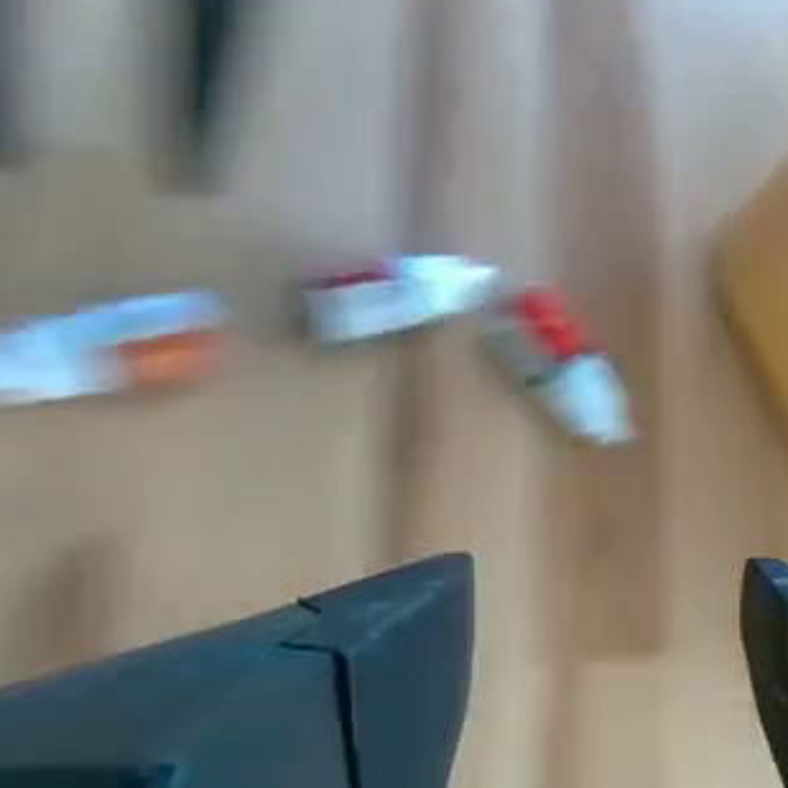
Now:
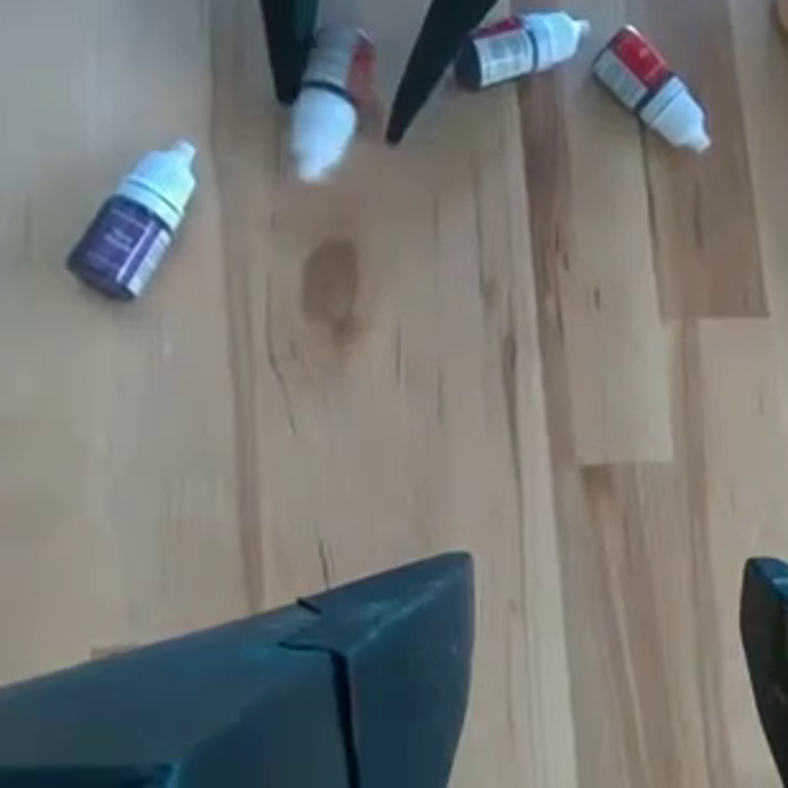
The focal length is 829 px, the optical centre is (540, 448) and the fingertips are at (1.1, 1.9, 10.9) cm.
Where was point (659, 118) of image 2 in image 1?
[555, 403]
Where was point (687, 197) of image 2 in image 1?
[586, 502]
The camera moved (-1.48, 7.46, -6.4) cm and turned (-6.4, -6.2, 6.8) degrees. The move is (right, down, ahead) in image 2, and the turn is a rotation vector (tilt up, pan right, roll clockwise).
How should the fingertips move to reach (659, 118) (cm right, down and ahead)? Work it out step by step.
In image 1: (555, 403)
Lens distortion: small
Without the rotation = (555, 403) rotated by (6.4, 6.2, -6.8) degrees = (635, 302)
Shift in y = 302 − 118 = 184 px
Pixels from centre = 302 − 448 = -146 px
Depth = (focal length × move down − pixels from centre × move ahead) / shift = (829 × 7.46 − (-146) × (-6.4)) / 184 = (6184.34 − 934.4) / 184 = 5249.94 / 184 = 28.5 cm
Right of the camera = (x − centre x) × depth / focal length = (659 − 540) × 28.5 / 829 = 4.1 cm
Down from the camera = (y − centre y) × depth / focal length = (118 − 448) × 28.5 / 829 = -11.3 cm
Offset = (right, down, depth) − fingertips = (4.1, -11.3, 28.5) − (1.1, 1.9, 10.9) = (3.0, -13.2, 17.6) cm
Would closing now pinch that exact spot? no
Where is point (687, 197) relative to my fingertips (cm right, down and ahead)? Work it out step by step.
In image 1: (586, 502)
Lens distortion: small
Without the rotation = (586, 502) rotated by (6.4, 6.2, -6.8) degrees = (677, 398)
Shift in y = 398 − 197 = 201 px
Pixels from centre = 398 − 448 = -50 px
Depth = (focal length × move down − pixels from centre × move ahead) / shift = (829 × 7.46 − (-50) × (-6.4)) / 201 = (6184.34 − 320) / 201 = 5864.34 / 201 = 29.2 cm
Right of the camera = (x − centre x) × depth / focal length = (687 − 540) × 29.2 / 829 = 5.2 cm
Down from the camera = (y − centre y) × depth / focal length = (197 − 448) × 29.2 / 829 = -8.8 cm
Offset = (right, down, depth) − fingertips = (5.2, -8.8, 29.2) − (1.1, 1.9, 10.9) = (4.1, -10.7, 18.3) cm
Would closing now pinch that exact spot? no
